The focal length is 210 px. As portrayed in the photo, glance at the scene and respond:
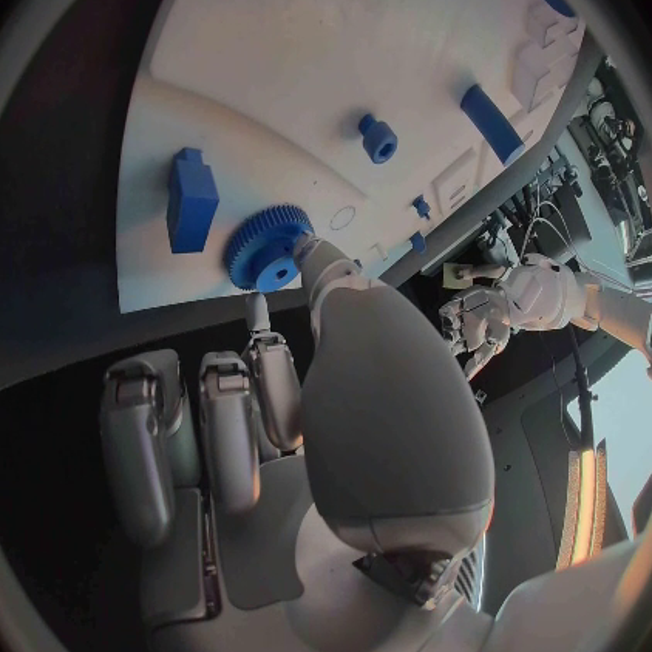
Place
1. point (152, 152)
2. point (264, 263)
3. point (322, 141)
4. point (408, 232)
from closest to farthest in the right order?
point (152, 152), point (322, 141), point (264, 263), point (408, 232)

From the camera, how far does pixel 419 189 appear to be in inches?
6.96

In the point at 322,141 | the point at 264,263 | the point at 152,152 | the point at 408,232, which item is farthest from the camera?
the point at 408,232

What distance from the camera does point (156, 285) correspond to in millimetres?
100

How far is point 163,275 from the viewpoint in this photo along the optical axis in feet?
0.321

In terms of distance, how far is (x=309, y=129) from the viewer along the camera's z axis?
0.229 feet

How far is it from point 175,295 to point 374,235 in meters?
0.195

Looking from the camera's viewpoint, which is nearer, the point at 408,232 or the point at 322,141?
the point at 322,141

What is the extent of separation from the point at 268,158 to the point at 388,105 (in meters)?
0.058

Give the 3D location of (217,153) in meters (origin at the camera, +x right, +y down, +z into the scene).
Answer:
(-0.041, -0.054, 0.064)

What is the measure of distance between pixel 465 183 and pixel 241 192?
0.250 m

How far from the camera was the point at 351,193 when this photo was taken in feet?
0.445

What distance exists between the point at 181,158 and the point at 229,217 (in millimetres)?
41

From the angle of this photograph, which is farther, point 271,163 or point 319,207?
point 319,207

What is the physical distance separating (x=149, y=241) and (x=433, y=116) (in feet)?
0.520

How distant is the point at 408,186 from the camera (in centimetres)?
16.2

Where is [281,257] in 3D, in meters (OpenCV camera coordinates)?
(-0.025, -0.032, 0.116)

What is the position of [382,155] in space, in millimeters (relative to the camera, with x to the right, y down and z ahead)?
(25, -60, 79)

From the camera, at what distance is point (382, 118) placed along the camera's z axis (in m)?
0.079

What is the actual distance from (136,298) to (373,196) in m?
0.175

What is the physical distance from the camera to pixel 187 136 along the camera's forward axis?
5.2 centimetres

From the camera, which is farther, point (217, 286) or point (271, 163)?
point (217, 286)

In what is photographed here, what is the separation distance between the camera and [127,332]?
12.4 centimetres
